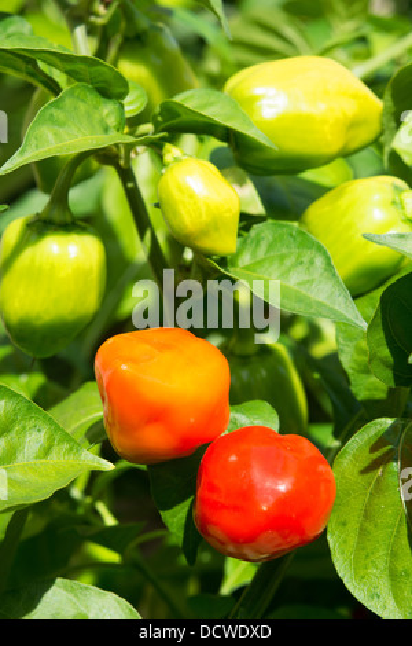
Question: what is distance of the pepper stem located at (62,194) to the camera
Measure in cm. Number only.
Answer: 39.3

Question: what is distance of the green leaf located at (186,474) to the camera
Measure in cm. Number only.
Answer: 37.4

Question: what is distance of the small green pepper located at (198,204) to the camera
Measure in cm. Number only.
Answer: 35.8

